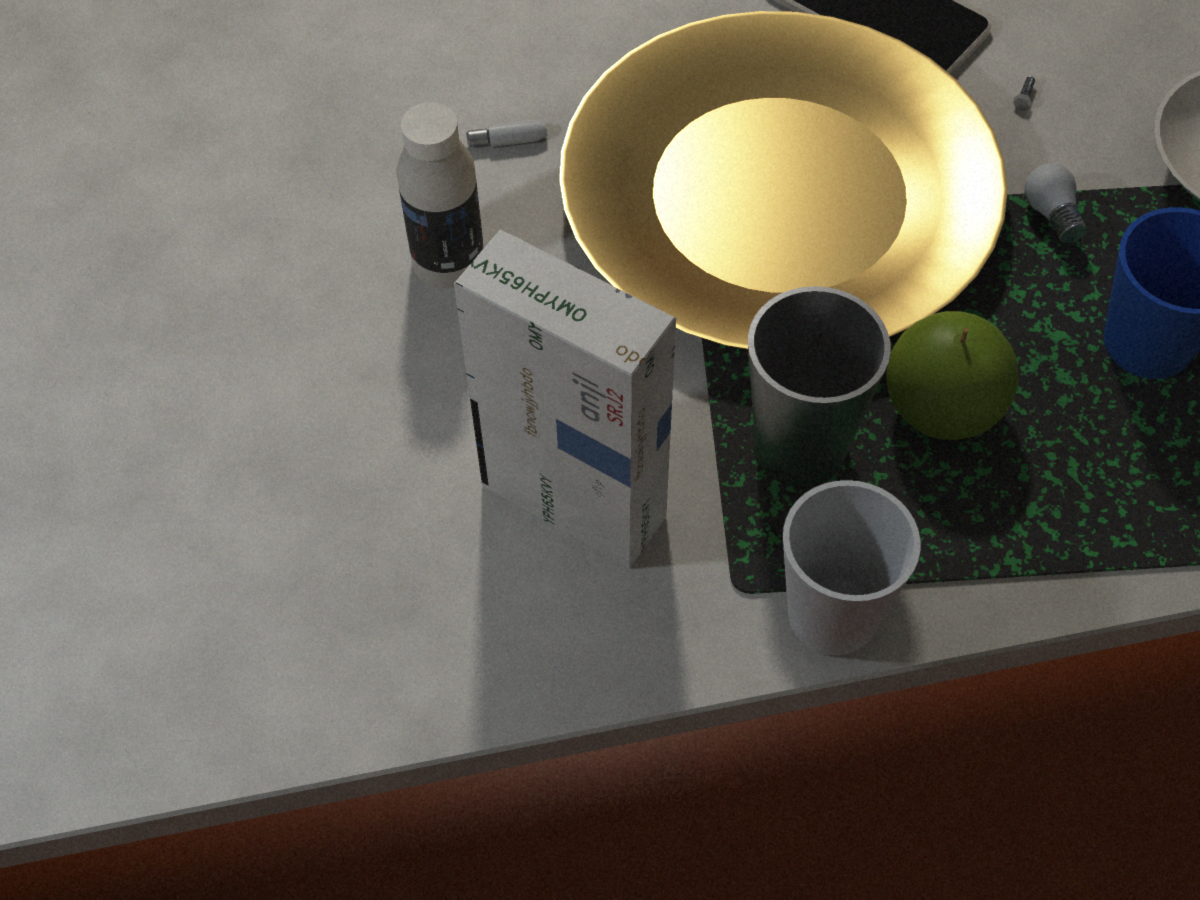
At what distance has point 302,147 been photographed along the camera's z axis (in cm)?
102.8

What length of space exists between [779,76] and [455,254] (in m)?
0.250

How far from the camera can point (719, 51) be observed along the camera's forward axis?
1041mm

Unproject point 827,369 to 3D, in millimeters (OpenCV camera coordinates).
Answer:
(121, -43, 882)

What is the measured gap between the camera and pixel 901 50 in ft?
3.383

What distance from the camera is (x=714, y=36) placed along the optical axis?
1043 millimetres

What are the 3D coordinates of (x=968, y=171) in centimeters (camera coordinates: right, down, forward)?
(22.0, -16.6, 98.7)

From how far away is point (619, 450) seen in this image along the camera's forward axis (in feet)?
2.544

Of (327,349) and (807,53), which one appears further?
(807,53)

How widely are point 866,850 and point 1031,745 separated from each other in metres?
0.193

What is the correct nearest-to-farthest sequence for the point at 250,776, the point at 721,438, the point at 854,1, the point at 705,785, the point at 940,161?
the point at 250,776, the point at 721,438, the point at 940,161, the point at 854,1, the point at 705,785

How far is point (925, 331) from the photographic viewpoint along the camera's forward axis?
874 mm

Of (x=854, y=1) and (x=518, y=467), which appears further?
(x=854, y=1)

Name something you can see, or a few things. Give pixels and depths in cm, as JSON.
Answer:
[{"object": "plug", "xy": [508, 133], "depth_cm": 101.6}, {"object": "bulb", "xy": [1056, 200], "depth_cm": 96.6}]

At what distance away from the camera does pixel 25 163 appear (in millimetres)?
1023

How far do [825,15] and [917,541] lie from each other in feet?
1.428

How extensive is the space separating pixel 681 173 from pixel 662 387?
0.277m

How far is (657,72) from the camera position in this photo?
40.59 inches
